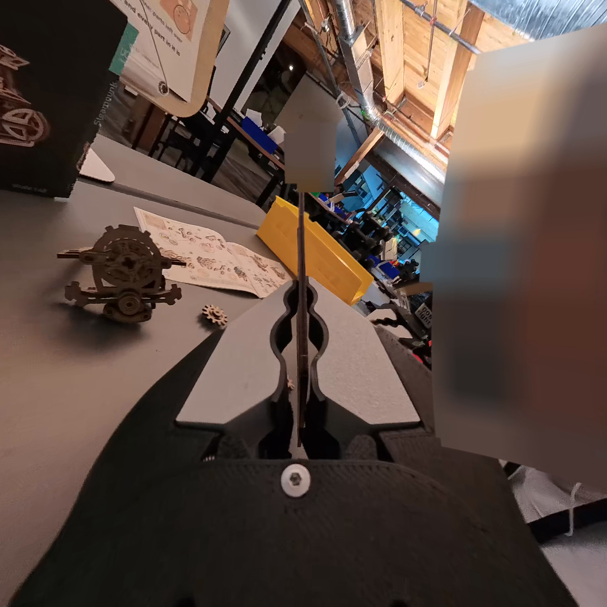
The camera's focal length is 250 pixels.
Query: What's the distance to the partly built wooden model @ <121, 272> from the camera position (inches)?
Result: 7.3in
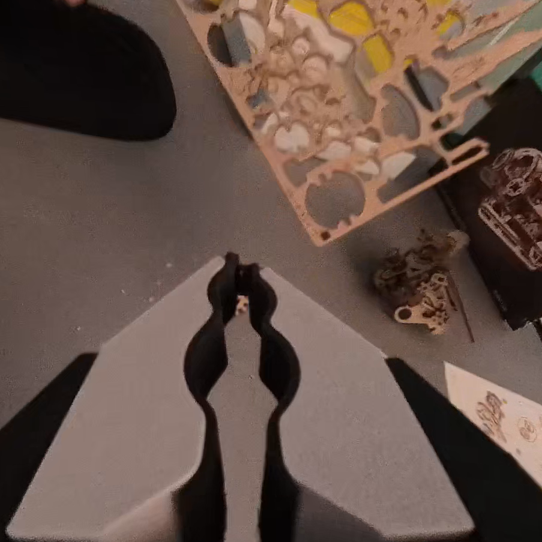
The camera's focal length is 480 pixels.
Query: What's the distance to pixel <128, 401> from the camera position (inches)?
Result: 3.2in
